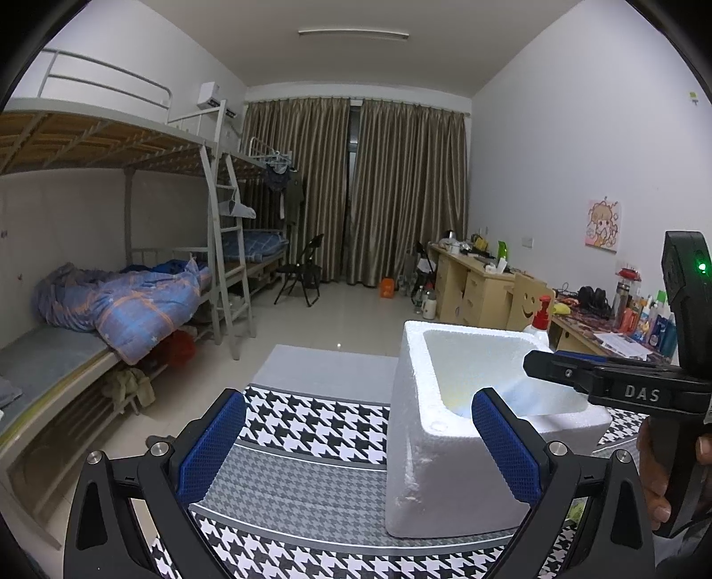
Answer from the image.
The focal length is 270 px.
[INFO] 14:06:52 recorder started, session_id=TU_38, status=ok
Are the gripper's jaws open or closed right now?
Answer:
They're open.
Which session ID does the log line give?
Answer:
The session ID is TU_38.
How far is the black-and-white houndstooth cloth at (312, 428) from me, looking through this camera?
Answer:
0.34 m from the camera.
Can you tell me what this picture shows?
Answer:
A gripper with blue pads is in front of a white foam box on a patterned cloth, in a room with metal bunk beds, desks and long curtains.
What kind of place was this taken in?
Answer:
It looks like a dormitory room with bunk beds along one side and desks along the other.
